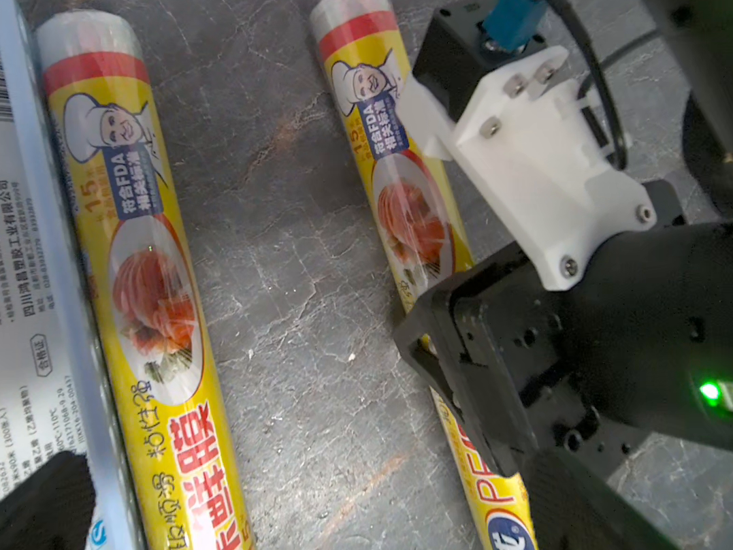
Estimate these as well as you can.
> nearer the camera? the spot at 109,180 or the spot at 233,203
spot at 109,180
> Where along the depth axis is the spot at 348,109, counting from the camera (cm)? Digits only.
21.5
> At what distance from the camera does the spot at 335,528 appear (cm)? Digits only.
24.0
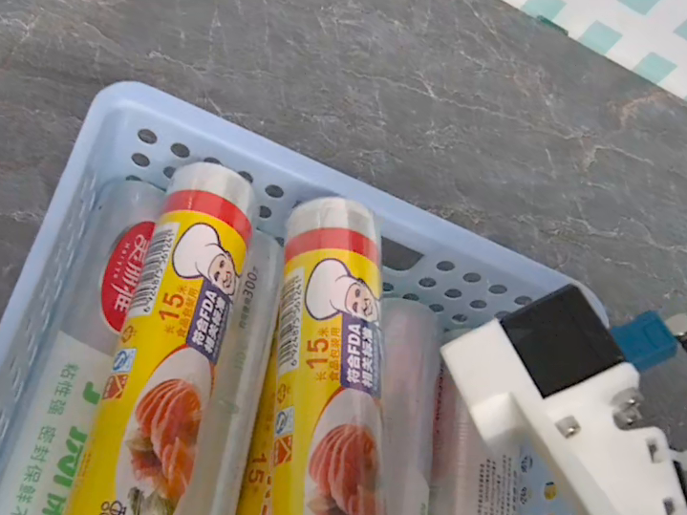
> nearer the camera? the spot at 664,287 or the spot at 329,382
spot at 329,382
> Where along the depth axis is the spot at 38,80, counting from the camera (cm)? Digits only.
33.6
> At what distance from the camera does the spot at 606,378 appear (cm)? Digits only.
19.4
